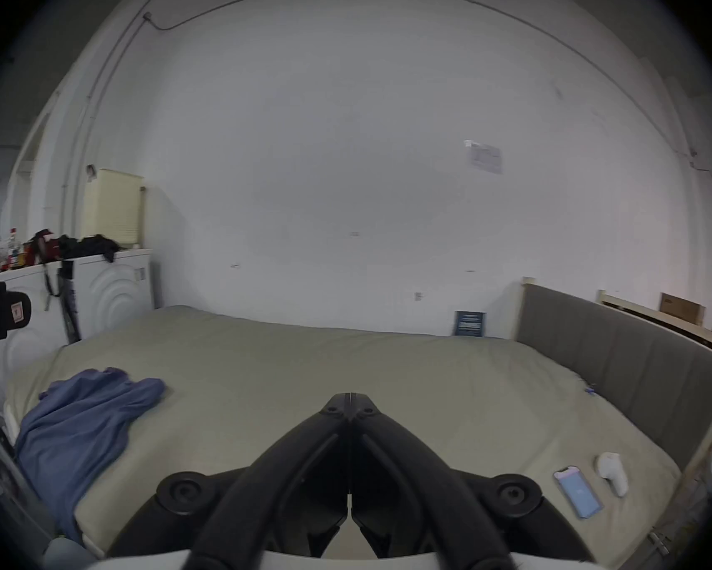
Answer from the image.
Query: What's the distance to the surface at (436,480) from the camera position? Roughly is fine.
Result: around 2 inches
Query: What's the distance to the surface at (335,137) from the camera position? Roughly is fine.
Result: around 42 inches
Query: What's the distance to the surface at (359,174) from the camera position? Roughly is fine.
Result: around 43 inches
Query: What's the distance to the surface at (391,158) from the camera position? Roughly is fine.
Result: around 43 inches
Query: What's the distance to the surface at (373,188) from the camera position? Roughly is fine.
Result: around 44 inches
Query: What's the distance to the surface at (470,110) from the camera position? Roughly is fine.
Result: around 40 inches
